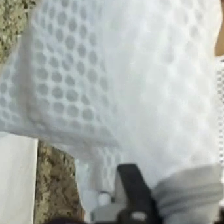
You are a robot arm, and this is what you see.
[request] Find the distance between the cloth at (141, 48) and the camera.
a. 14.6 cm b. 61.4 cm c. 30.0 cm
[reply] a
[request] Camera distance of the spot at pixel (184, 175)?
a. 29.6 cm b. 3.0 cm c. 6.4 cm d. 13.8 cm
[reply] d
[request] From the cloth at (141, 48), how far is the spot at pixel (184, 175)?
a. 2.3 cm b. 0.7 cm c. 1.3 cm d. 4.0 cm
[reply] d
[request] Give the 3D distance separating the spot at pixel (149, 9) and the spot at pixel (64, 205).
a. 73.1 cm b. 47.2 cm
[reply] b
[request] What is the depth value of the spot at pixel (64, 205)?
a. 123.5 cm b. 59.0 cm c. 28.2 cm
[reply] b
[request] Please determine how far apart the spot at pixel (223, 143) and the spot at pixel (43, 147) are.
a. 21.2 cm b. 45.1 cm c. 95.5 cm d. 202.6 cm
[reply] a
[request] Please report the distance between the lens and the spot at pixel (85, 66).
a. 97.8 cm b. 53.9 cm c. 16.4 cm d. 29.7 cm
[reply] c
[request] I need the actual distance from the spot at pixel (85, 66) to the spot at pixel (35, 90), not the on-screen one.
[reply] 2.5 cm
